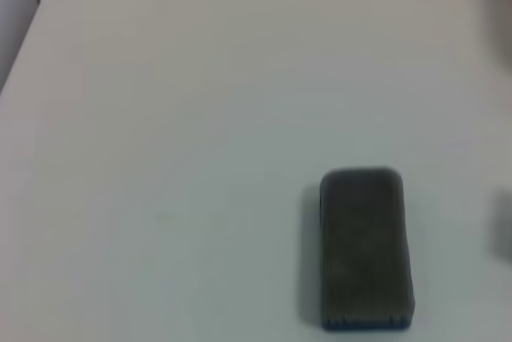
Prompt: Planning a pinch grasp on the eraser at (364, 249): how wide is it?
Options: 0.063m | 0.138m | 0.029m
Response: 0.063m

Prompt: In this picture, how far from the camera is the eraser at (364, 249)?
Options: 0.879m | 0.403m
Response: 0.403m

